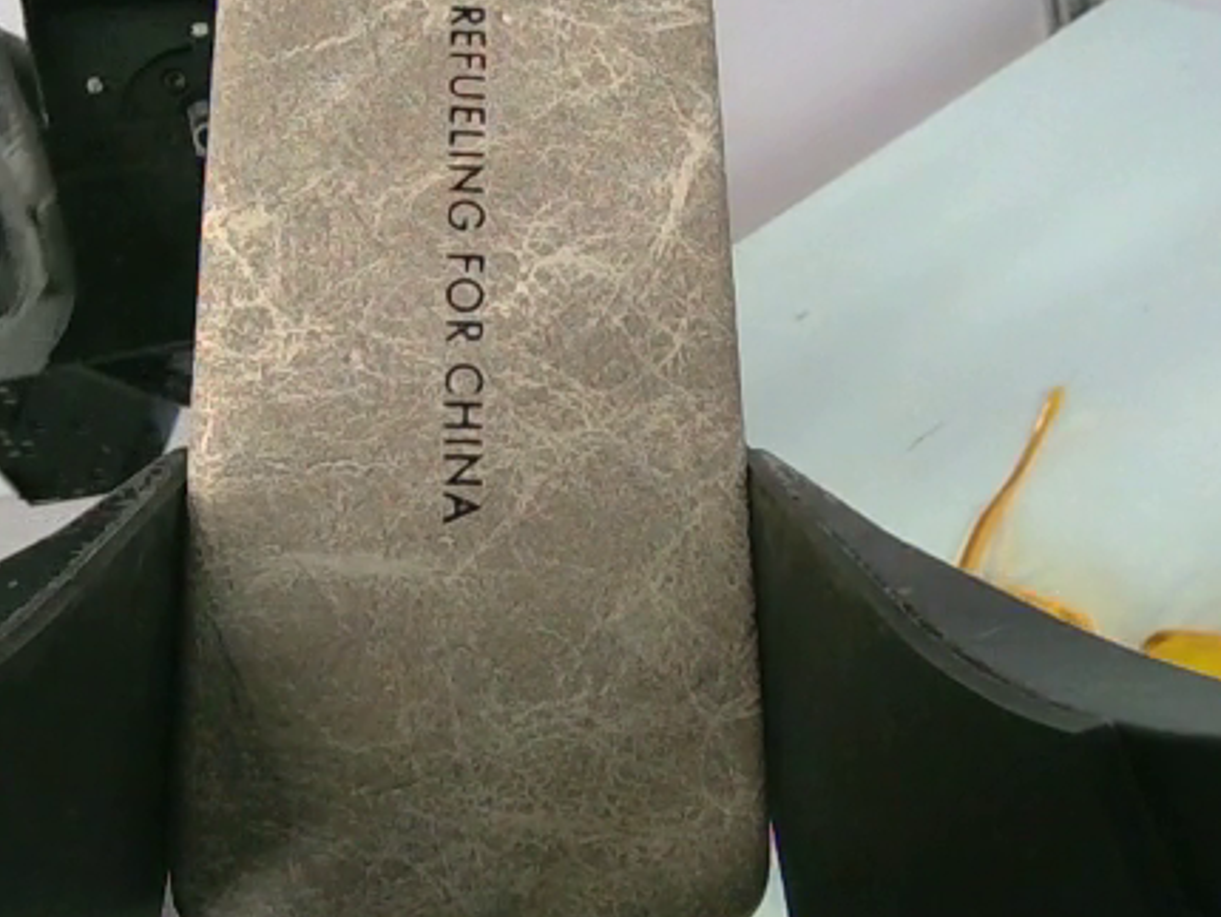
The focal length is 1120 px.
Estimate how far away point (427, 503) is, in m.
0.124
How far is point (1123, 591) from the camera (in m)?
0.523
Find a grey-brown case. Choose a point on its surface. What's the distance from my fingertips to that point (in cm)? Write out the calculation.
Where the fingertips would meet: at (472, 475), depth ≈ 14.9 cm
Grey-brown case: at (472, 736), depth ≈ 11.7 cm
Forward = object depth - fingertip depth = 11.7 - 14.9 = -3.2 cm
Right of the fingertips ≈ 0.0 cm
Down from the fingertips ≈ 2.4 cm
Distance = √(forward² + right² + down²) = √((-3.2)² + 0.0² + 2.4²) = 4.0 cm
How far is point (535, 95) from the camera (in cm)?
14.2
